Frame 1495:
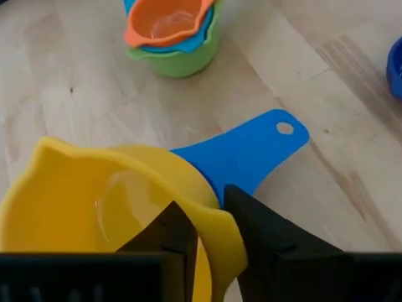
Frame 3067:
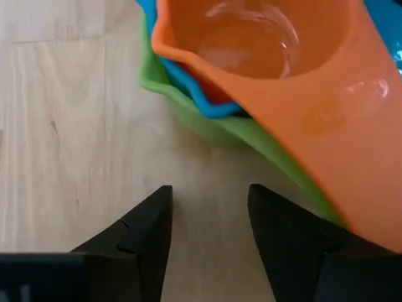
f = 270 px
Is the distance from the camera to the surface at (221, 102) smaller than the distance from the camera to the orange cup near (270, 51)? yes
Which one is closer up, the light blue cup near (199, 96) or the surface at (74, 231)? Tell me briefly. The light blue cup near (199, 96).
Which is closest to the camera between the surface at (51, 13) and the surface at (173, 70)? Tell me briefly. The closer one is the surface at (173, 70).
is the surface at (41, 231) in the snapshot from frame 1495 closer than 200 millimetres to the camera yes
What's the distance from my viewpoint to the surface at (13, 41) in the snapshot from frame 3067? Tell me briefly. 131 millimetres from the camera.
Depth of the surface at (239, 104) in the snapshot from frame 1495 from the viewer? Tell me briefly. The depth is 212 millimetres.
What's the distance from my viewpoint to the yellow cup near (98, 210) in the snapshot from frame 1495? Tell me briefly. It's roughly 121 millimetres from the lens.
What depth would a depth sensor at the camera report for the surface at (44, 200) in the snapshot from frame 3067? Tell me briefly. Its depth is about 109 millimetres.
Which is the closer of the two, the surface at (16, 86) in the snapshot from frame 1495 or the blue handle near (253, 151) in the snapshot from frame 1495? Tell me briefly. Should be the blue handle near (253, 151) in the snapshot from frame 1495.
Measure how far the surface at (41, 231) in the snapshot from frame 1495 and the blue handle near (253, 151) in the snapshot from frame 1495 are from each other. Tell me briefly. Straight line: 109 millimetres.
